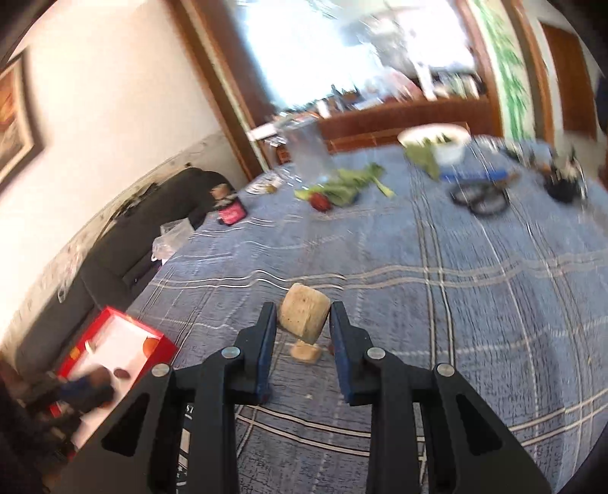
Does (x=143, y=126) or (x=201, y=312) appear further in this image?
(x=143, y=126)

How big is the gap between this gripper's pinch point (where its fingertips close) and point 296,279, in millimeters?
149

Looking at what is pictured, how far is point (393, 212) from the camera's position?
0.308 meters

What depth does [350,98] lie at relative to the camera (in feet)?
3.046

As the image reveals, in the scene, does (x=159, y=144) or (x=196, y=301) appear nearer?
(x=196, y=301)

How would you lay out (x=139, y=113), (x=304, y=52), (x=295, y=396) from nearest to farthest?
(x=295, y=396), (x=304, y=52), (x=139, y=113)

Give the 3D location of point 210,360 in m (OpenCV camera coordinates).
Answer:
(-0.032, 0.038, 0.071)

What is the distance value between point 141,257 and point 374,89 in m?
1.365

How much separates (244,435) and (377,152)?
593 mm

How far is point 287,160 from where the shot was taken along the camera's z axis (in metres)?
1.226

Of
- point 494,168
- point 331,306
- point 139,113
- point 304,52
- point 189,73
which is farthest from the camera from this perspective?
point 189,73

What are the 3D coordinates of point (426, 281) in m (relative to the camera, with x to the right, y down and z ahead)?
(0.118, 0.029, 0.197)

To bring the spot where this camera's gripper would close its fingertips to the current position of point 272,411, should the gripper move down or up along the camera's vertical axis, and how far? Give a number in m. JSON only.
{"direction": "down", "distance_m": 0.094}

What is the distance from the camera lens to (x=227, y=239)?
444 millimetres

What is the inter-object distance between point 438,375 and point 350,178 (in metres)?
0.402

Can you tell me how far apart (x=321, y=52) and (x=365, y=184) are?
0.968 metres

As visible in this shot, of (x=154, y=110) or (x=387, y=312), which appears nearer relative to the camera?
(x=387, y=312)

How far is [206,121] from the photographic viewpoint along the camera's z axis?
143.7cm

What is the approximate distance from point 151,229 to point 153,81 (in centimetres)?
107.4

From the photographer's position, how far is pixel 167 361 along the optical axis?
0.776 feet

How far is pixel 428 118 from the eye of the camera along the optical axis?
2.169 ft

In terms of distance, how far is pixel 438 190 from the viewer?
310mm

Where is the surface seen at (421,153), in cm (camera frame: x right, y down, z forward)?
(21.1, -17.1, 34.5)

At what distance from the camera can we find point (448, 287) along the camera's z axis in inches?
7.29

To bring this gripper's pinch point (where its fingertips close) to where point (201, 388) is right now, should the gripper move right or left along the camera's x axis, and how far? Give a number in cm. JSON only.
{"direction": "left", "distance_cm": 3.2}

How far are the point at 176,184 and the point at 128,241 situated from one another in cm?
43.3

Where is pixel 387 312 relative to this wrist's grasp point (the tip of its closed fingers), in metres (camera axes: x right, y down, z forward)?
(0.076, 0.018, 0.066)
